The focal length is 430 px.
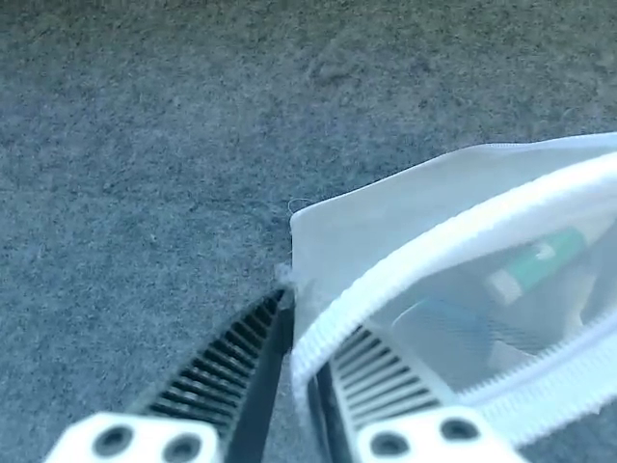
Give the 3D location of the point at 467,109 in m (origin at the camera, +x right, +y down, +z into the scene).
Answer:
(0.111, -0.086, 0.306)

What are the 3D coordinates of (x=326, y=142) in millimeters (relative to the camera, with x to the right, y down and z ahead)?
(12, -65, 316)

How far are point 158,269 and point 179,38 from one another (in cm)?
19.5

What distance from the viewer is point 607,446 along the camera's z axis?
23.8 centimetres

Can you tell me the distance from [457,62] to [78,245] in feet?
1.011

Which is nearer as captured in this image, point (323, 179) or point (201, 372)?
point (201, 372)

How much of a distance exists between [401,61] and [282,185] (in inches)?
5.07

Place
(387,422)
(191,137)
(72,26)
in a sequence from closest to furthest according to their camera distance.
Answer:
(387,422), (191,137), (72,26)

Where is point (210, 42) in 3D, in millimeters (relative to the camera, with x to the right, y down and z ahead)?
(-80, -154, 357)

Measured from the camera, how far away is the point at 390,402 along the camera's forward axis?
0.280 ft

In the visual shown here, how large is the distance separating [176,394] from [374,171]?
239 mm

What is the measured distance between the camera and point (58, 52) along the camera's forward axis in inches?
14.93

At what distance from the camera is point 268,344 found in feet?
0.357

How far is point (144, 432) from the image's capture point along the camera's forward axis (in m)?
0.074

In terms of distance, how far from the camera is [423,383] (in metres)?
0.089

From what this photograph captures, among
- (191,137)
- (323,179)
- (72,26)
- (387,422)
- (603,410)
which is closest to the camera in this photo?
(387,422)

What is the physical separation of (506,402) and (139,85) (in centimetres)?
35.2

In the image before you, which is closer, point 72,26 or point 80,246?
point 80,246

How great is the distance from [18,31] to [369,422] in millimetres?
470

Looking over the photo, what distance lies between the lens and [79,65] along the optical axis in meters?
0.371

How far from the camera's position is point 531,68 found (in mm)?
308

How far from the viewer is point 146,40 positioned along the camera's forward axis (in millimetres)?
368

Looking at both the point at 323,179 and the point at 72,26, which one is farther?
the point at 72,26
